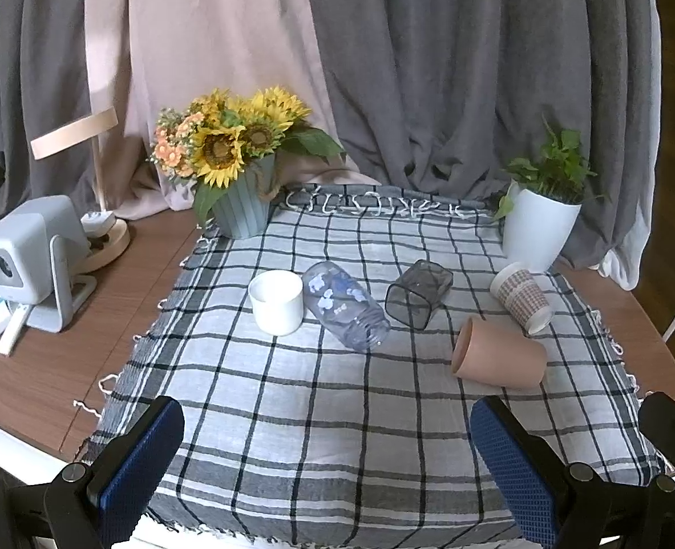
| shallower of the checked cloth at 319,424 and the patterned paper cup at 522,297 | the checked cloth |
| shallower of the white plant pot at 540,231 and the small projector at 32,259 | the small projector |
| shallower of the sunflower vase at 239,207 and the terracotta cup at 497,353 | the terracotta cup |
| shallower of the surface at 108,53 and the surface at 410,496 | the surface at 410,496 |
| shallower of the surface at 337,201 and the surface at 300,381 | the surface at 300,381 |
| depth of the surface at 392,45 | 546 millimeters |
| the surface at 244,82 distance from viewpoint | 613 millimeters |
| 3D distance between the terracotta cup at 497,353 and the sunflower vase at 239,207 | 478 millimeters |
